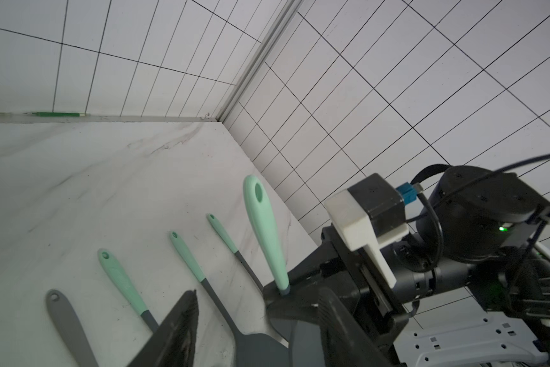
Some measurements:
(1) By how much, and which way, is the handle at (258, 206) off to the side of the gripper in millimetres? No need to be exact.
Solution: The left/right gap between the gripper fingers and the handle at (258, 206) measures 2 millimetres right.
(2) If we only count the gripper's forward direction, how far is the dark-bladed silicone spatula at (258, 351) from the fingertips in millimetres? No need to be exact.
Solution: The along-axis distance from the fingertips to the dark-bladed silicone spatula at (258, 351) works out to 146 millimetres.
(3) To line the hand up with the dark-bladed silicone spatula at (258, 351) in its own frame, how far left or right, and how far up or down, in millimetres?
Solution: The in-plane displacement from the gripper axis to the dark-bladed silicone spatula at (258, 351) amounts to 5 millimetres right and 344 millimetres down.
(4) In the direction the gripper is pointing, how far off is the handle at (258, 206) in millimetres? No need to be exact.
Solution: The along-axis distance from the fingertips to the handle at (258, 206) works out to 46 millimetres.
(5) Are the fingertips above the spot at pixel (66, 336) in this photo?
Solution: Yes.
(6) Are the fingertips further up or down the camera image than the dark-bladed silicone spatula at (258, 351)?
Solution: In the camera image, the fingertips appear further up.
